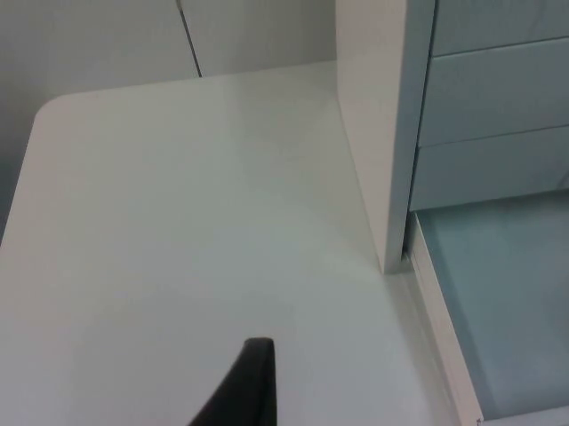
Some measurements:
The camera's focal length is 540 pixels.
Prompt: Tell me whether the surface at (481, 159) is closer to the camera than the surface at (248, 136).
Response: yes

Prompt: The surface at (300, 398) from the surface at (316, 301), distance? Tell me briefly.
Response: Approximately 9.1 cm.

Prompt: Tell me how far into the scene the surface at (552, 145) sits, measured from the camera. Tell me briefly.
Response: Roughly 38.7 cm.

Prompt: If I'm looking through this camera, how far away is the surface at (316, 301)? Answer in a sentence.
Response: I'd say 50.5 cm.

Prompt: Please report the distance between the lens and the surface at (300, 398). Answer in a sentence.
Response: I'd estimate 45.4 cm.

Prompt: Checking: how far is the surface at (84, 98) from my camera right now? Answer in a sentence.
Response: The depth is 71.2 cm.

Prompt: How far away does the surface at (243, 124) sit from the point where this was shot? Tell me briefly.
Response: 65.4 cm or so.

